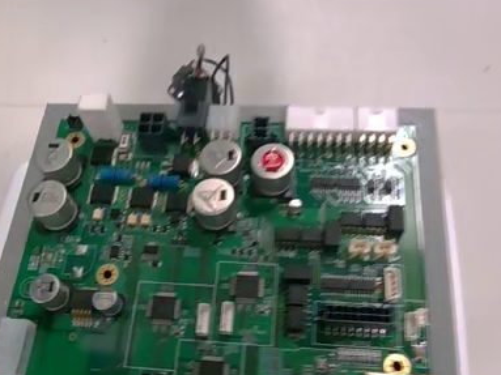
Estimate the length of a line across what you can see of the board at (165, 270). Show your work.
Physical size ≈ 17.0 cm
Endpoints: (21, 262), (425, 287)
Size in the image = √((425 − 21)² + (287 − 262)²) = 405 px
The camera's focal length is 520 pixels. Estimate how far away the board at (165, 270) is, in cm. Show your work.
Distance = focal length × physical size ÷ size in the image = 520 × 17.0 ÷ 405 = 21.8 cm
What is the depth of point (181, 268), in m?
0.216
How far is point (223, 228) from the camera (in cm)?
22.1
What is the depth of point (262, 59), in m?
0.464
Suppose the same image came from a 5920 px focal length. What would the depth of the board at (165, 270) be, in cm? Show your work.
Distance = focal length × physical size ÷ size in the image = 5920 × 17.0 ÷ 405 = 248.5 cm
